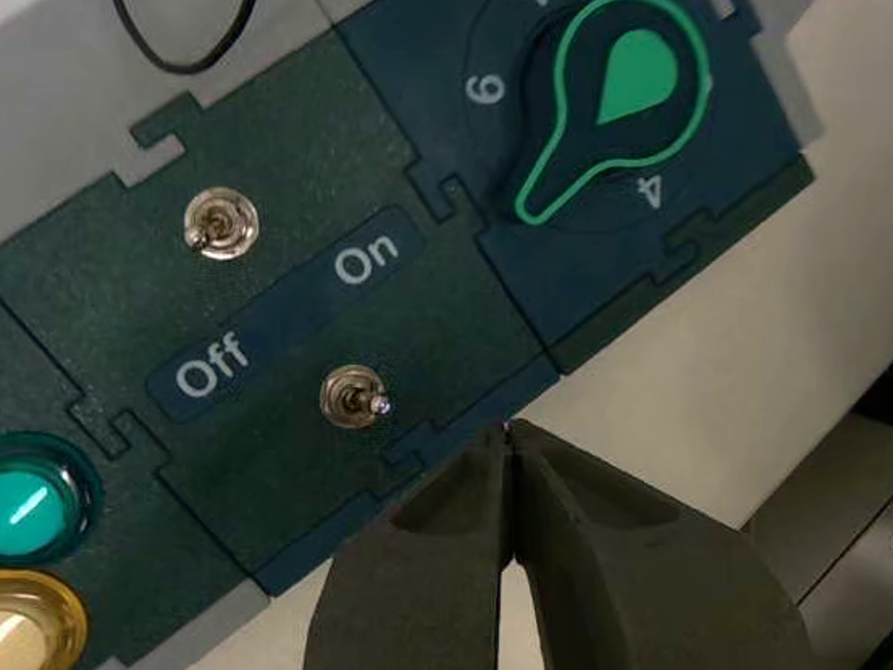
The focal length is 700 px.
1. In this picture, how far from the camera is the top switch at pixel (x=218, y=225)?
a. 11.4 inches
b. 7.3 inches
b.
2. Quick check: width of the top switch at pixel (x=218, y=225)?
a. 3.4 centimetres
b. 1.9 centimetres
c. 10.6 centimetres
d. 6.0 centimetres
b.
